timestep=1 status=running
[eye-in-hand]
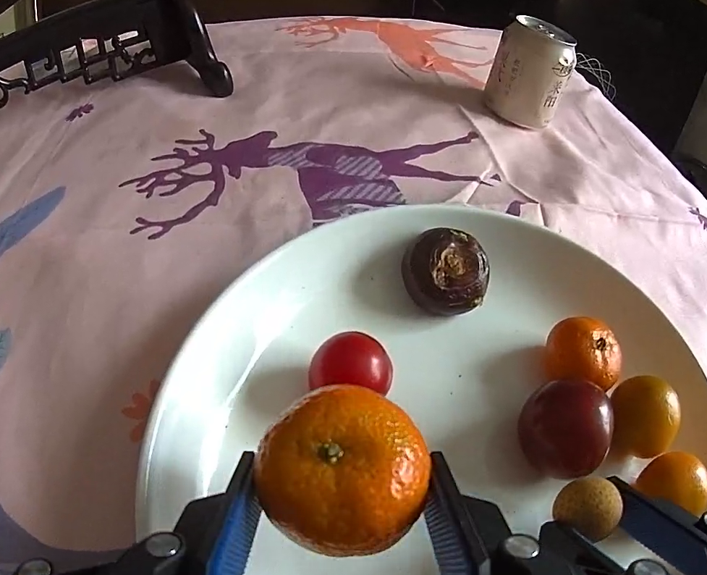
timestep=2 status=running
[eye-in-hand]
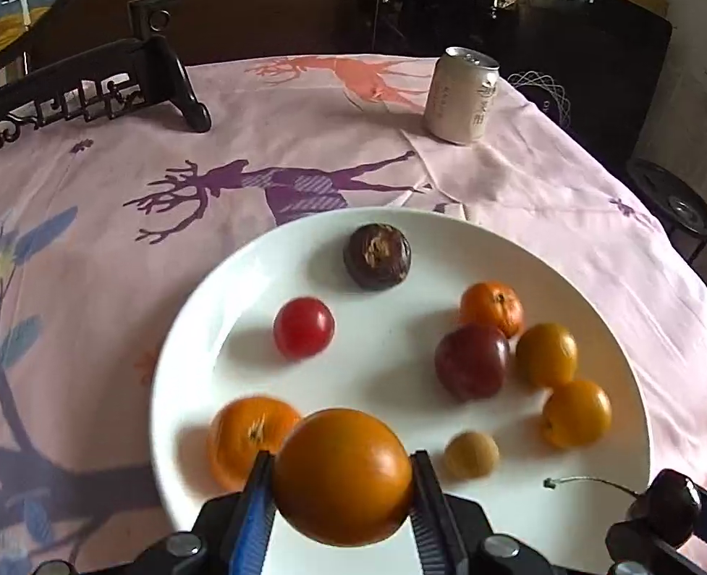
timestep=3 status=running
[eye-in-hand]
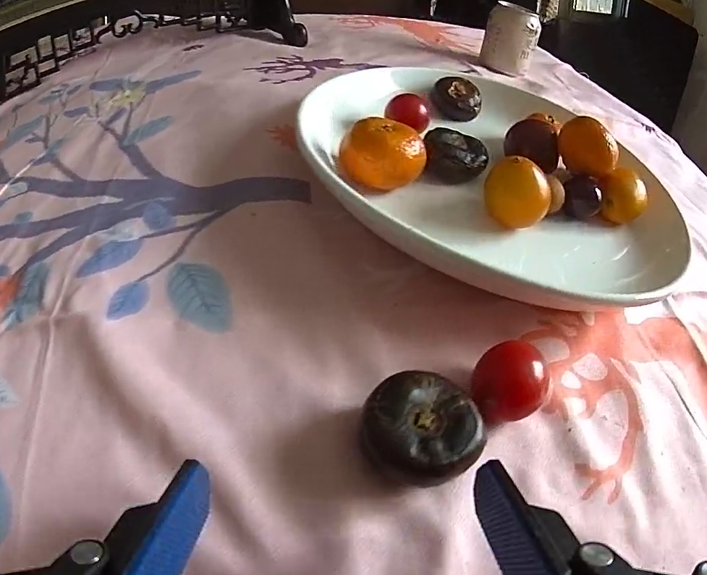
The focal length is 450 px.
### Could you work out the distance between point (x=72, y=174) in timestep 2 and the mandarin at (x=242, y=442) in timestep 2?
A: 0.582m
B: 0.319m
B

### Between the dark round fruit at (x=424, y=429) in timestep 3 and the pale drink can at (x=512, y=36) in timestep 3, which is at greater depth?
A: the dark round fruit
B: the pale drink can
B

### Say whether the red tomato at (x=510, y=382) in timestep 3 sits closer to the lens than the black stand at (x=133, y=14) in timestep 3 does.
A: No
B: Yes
B

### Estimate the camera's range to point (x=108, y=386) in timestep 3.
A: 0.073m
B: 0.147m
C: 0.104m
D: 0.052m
B

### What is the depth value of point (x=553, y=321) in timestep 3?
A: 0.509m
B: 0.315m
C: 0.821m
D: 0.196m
D

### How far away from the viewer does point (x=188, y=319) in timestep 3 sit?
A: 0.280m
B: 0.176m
B

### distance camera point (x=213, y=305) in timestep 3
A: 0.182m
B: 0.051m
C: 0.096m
A

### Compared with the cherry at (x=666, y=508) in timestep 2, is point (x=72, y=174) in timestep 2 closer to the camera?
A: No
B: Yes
A

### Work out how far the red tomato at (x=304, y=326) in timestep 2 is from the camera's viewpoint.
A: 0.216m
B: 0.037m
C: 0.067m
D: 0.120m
A

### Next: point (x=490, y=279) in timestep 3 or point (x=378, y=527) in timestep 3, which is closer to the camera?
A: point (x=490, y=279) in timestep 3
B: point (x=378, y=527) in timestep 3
B

